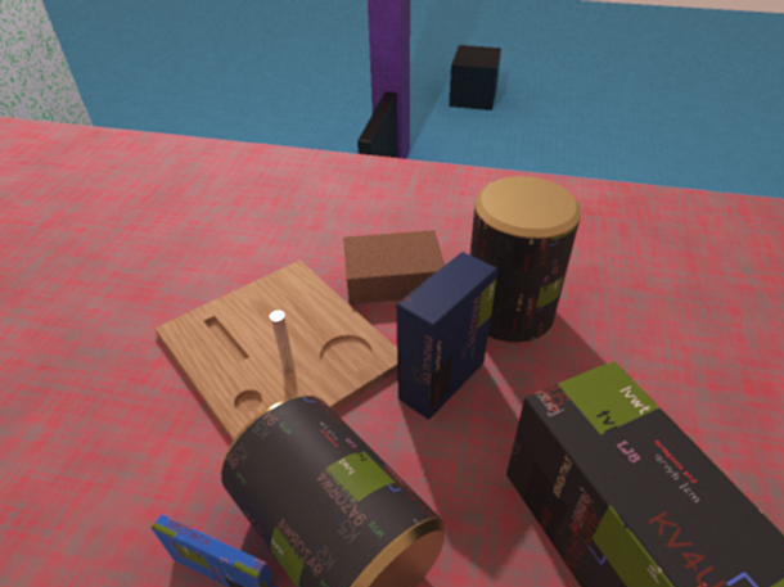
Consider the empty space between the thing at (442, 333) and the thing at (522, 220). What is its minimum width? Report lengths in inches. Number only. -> 0.9
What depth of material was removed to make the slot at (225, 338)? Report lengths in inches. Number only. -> 0.2
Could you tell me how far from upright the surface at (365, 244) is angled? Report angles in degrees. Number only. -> 90
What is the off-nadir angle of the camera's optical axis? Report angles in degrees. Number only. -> 48
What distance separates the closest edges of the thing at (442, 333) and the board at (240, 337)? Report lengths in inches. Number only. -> 0.6
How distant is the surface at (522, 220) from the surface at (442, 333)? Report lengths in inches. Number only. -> 3.9
